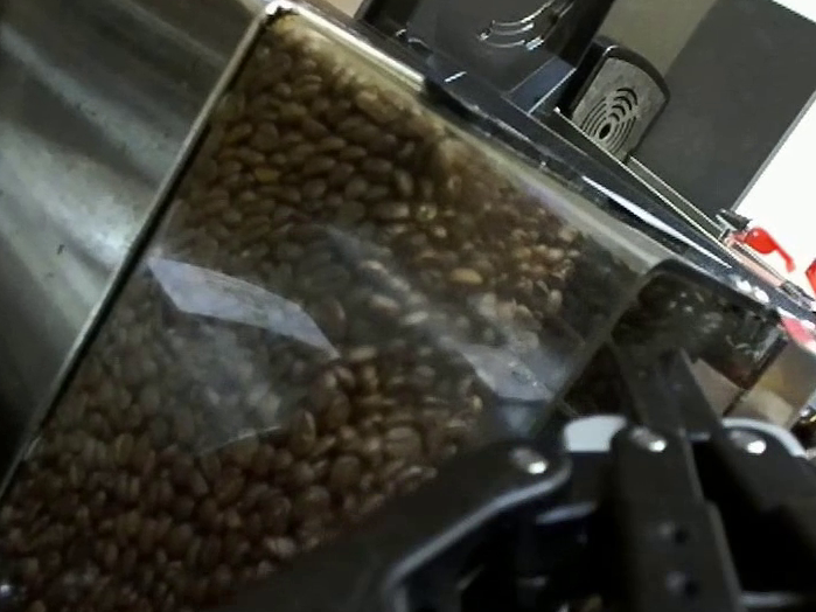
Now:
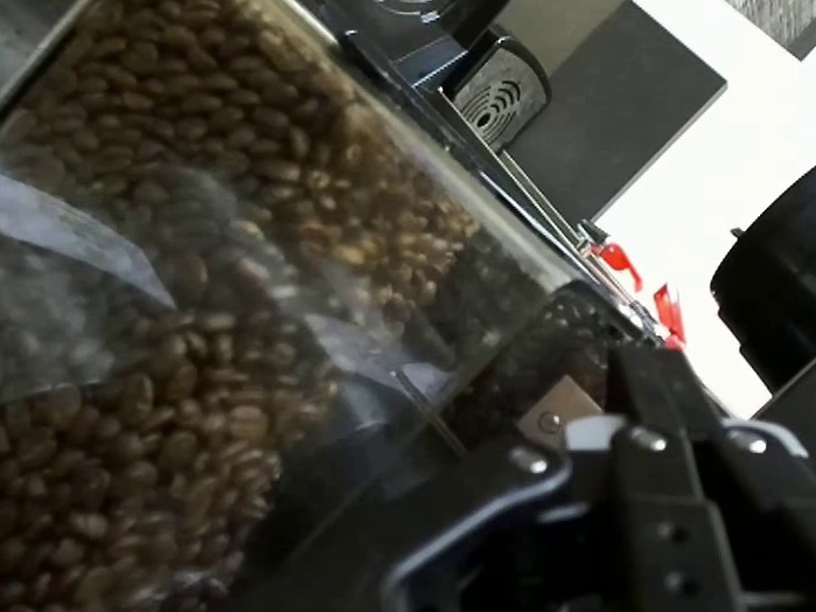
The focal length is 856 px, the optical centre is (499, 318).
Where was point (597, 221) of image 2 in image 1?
[737, 209]
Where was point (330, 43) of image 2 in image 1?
[418, 90]
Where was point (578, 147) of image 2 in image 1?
[705, 139]
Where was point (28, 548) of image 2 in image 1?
[234, 573]
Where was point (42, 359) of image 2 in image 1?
[224, 409]
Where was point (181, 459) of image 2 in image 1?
[348, 480]
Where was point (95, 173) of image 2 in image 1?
[242, 243]
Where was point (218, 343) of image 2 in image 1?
[364, 373]
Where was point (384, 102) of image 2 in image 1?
[473, 132]
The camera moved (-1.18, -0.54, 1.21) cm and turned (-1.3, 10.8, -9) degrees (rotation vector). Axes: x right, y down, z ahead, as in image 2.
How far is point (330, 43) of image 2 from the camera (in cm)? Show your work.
Match in image 1: (418, 90)
Lens distortion: small
With the camera's turn undone = (418, 90) rotated by (1.3, -10.8, 9) degrees = (290, 38)
Disparity in x = 290 - 330 = -40 px
Pixels from centre = 290 - 499 = -209 px
Depth = (focal length × move right - pixels from centre × move ahead) / disparity = (856 × (-1.18) - (-209) × 1.21) / (-40) = (-1010.08 - (-252.89)) / (-40) = -757.19 / (-40) = 18.9 cm
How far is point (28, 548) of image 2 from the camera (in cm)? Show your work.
Match in image 1: (234, 573)
Lens distortion: small
With the camera's turn undone = (234, 573) rotated by (1.3, -10.8, 9) degrees = (7, 512)
Disparity in y = 512 - 548 = -36 px
Pixels from centre = 512 - 318 = 194 px
Depth = (focal length × move down - pixels from centre × move ahead) / disparity = (856 × (-0.54) - 194 × 1.21) / (-36) = (-462.24 - 234.74) / (-36) = -696.98 / (-36) = 19.4 cm
